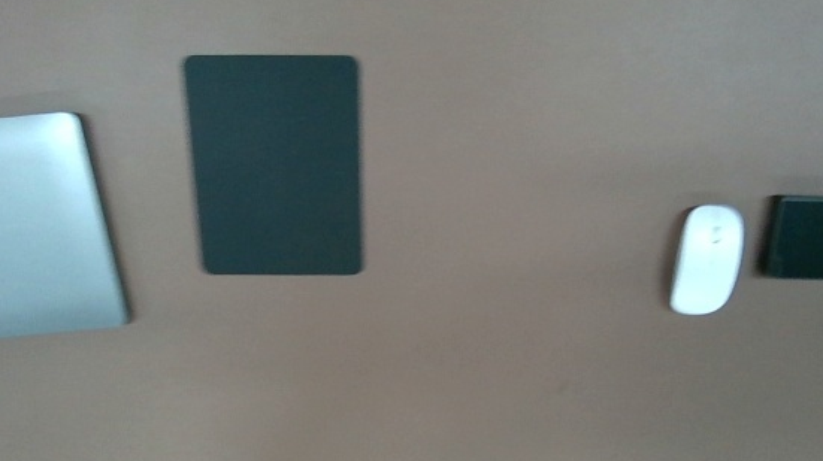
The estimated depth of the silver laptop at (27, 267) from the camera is 57.0cm.
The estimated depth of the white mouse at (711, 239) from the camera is 56.4cm.
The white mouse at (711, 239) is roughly 6.1cm across.
